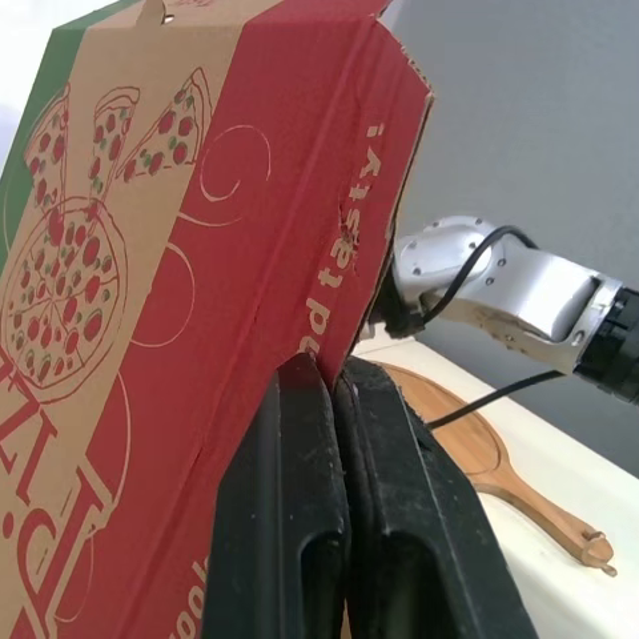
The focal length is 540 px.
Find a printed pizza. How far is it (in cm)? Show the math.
Location: (65, 289)
Endpoints: (32, 385), (100, 203)
Span in the image = √((100 - 32)² + (385 - 203)²) = 194 px
Physical span ≈ 7.2 cm
Depth = focal length × physical span / span in the image = 540 × 7.2 / 194 = 20.0 cm
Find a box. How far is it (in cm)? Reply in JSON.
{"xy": [189, 226], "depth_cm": 14.7}
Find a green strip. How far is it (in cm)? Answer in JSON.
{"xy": [15, 185], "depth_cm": 24.2}
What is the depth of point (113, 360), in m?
0.16
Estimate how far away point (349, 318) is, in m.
0.10
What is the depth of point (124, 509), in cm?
14.1
